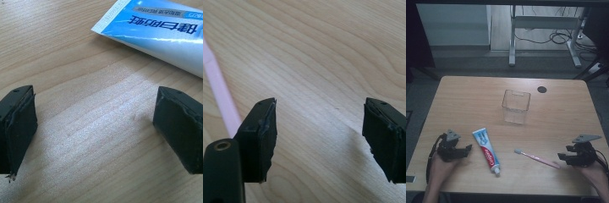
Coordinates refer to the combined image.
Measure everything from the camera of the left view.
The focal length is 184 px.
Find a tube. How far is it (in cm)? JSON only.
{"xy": [192, 35], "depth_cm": 10.7}
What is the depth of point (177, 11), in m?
0.122
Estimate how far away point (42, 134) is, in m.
0.104
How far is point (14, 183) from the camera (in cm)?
9.3
